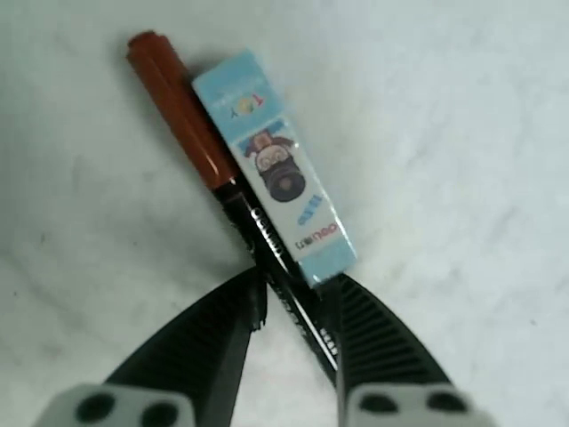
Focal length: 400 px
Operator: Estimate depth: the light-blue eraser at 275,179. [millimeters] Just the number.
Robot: 110
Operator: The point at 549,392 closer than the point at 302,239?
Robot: nope
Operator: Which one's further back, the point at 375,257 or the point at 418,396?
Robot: point at 375,257
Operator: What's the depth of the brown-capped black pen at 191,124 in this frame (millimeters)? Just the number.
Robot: 107
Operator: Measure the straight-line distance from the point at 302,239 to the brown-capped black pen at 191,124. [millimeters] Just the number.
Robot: 44
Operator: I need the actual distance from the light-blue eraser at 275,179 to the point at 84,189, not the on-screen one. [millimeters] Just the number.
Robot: 54
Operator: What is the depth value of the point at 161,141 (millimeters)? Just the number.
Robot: 112
